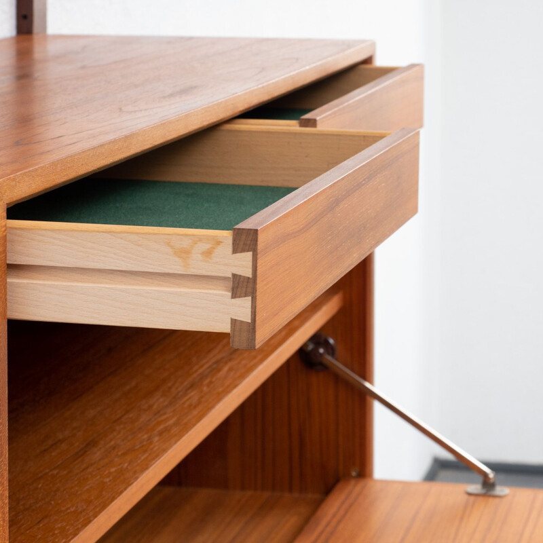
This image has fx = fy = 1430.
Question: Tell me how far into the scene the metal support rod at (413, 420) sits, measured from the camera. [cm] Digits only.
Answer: 156.9

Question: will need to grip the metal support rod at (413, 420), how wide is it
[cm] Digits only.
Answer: 1.0

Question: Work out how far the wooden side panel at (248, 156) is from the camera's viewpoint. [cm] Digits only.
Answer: 107.2

